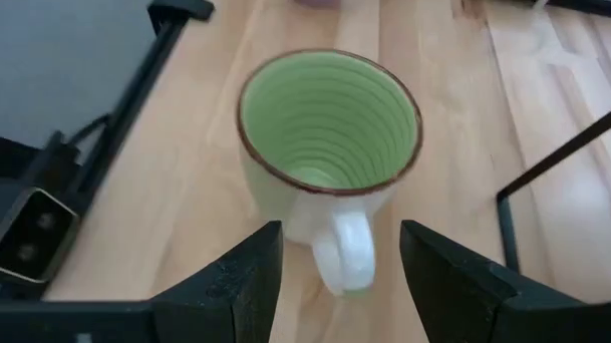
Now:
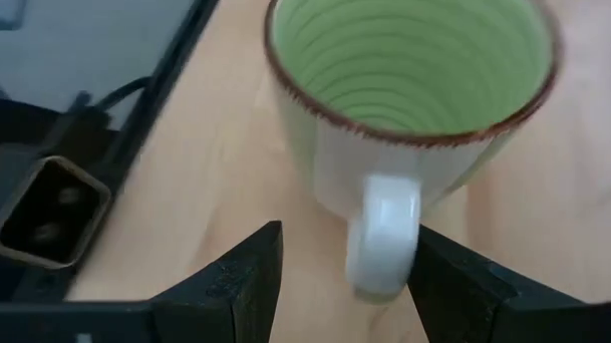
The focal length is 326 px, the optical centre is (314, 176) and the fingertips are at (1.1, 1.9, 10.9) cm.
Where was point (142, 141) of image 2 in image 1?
[107, 172]
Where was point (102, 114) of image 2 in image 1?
[73, 149]
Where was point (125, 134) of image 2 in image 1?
[90, 165]
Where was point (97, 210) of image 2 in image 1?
[69, 232]
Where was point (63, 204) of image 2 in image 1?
[41, 227]
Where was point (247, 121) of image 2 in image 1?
[200, 154]
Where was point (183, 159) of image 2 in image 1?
[143, 187]
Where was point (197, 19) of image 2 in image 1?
[152, 65]
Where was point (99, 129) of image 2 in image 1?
[69, 162]
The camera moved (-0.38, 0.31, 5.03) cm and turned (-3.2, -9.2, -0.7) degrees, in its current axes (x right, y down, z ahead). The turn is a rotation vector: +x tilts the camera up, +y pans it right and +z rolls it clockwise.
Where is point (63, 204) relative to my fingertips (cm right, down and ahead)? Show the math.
In image 1: (41, 227)
Lens distortion: small
Corrected for the turn = (41, 227) rotated by (3.2, 9.2, 0.7) degrees = (121, 201)
Shift in x = 121 - 63 = 58 px
Pixels from centre = 121 - 314 = -193 px
Depth = (focal length × move right - pixels from centre × move ahead) / shift = (326 × (-0.38) - (-193) × 5.03) / 58 = (-123.88 - (-970.79)) / 58 = 846.91 / 58 = 14.6 cm
Right of the camera ≈ -11.4 cm
Down from the camera ≈ 1.3 cm
Offset = (right, down, depth) - fingertips = (-11.4, 1.3, 14.6) - (1.1, 1.9, 10.9) = (-12.5, -0.6, 3.7) cm
Would the fingertips close on that exact spot? no
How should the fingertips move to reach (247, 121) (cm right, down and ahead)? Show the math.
In image 1: (200, 154)
Lens distortion: small
Corrected for the turn = (200, 154) rotated by (3.2, 9.2, 0.7) degrees = (256, 136)
Shift in y = 136 - 121 = 15 px
Pixels from centre = 136 - 176 = -40 px
Depth = (focal length × move down - pixels from centre × move ahead) / shift = (326 × 0.31 - (-40) × 5.03) / 15 = (101.06 - (-201.2)) / 15 = 302.26 / 15 = 20.2 cm
Right of the camera = (x - centre x) × depth / focal length = (247 - 314) × 20.2 / 326 = -4.2 cm
Down from the camera = (y - centre y) × depth / focal length = (121 - 176) × 20.2 / 326 = -3.4 cm
Offset = (right, down, depth) - fingertips = (-4.2, -3.4, 20.2) - (1.1, 1.9, 10.9) = (-5.3, -5.3, 9.3) cm
Would the fingertips close on that exact spot? no
